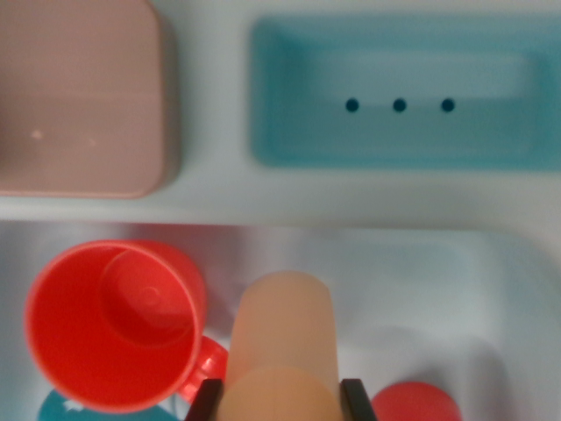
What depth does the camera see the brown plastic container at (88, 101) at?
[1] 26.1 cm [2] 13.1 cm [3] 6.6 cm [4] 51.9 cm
2
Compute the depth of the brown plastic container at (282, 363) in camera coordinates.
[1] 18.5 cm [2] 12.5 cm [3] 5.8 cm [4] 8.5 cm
2
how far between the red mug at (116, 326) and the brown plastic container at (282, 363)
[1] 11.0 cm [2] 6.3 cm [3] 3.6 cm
1
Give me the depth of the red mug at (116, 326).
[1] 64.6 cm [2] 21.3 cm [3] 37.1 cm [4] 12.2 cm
2
